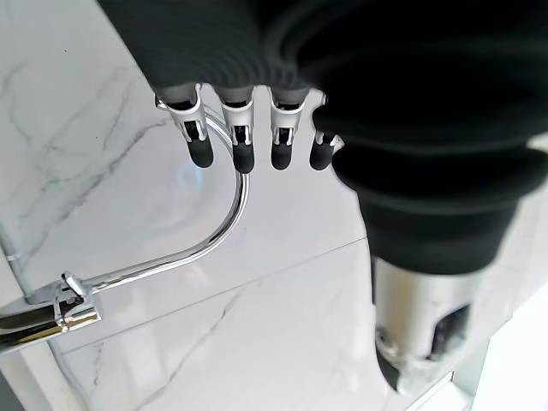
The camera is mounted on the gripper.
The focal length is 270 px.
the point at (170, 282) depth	47.0 centimeters
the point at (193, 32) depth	6.0 centimeters
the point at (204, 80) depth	7.6 centimeters
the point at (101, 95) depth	36.5 centimeters
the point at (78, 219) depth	38.4 centimeters
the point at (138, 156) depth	40.3 centimeters
